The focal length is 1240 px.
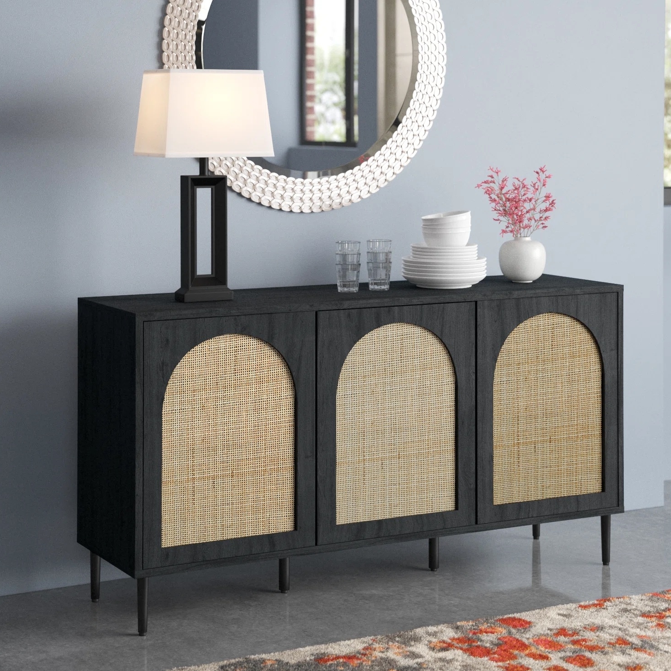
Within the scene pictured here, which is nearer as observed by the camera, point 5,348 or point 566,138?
point 5,348

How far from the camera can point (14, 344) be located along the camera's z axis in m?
3.38

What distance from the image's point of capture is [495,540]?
400cm

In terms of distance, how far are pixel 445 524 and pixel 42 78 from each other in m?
1.65

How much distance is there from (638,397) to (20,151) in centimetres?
232

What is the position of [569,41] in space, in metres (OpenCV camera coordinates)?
(0.79, -0.99, 4.14)

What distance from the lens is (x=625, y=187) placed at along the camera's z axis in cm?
429

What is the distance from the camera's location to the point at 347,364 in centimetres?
330

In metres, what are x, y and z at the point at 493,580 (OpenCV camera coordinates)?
(0.45, 0.71, 3.56)

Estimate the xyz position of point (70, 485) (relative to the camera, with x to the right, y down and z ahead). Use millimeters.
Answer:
(-748, 423, 3504)

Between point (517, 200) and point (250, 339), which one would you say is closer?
point (250, 339)

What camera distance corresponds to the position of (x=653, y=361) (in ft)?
14.5

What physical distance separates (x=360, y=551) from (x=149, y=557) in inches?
37.4

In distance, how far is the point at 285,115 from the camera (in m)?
3.68

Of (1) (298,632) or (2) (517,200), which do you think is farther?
(2) (517,200)

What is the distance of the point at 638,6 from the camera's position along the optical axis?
14.0ft

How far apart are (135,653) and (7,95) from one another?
4.90ft

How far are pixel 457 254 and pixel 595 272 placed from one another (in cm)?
92

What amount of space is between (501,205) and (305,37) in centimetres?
77

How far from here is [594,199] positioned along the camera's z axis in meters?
4.24

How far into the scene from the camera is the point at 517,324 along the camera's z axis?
349 cm
